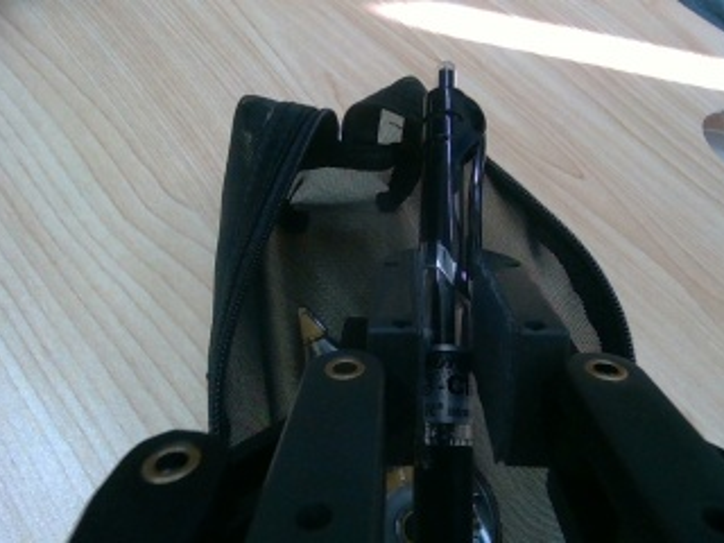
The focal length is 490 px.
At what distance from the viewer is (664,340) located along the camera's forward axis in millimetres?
192

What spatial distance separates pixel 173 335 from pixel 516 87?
20.8 cm

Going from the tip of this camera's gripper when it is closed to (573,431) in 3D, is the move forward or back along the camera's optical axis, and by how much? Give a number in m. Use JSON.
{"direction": "back", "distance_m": 0.046}

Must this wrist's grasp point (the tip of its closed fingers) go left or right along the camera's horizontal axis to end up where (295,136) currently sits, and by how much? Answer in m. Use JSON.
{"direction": "left", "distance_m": 0.035}

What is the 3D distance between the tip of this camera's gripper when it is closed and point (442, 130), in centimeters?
4.7

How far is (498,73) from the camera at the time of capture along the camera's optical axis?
0.261 meters

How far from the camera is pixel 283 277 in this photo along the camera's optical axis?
0.618ft

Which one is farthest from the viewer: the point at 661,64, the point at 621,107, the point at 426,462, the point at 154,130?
the point at 661,64

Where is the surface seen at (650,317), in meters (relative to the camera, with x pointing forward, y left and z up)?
(0.197, -0.121, -0.019)

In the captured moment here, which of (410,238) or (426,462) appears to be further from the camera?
(410,238)

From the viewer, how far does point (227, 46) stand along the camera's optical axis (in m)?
0.251

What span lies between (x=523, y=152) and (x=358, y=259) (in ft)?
0.340

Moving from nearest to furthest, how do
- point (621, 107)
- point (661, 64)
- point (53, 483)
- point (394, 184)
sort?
point (53, 483), point (394, 184), point (621, 107), point (661, 64)

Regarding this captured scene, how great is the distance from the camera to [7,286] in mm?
180

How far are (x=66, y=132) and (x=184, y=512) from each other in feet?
0.691

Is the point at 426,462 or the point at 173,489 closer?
the point at 173,489

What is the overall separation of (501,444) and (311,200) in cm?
14.6

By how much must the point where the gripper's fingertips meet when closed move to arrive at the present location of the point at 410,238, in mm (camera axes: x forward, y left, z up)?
(92, -3, 20)

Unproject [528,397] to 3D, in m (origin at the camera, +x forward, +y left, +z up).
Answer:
(0.075, -0.026, -0.019)

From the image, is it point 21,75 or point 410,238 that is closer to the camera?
point 410,238

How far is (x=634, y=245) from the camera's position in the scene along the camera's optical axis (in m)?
0.214

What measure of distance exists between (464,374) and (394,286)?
2.2 cm

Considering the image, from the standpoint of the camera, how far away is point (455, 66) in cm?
26.0

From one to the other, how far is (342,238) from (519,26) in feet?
0.612

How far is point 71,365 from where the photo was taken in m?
0.169

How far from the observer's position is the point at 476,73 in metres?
0.259

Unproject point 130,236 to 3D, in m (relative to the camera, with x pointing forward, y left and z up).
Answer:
(0.194, 0.088, 0.013)
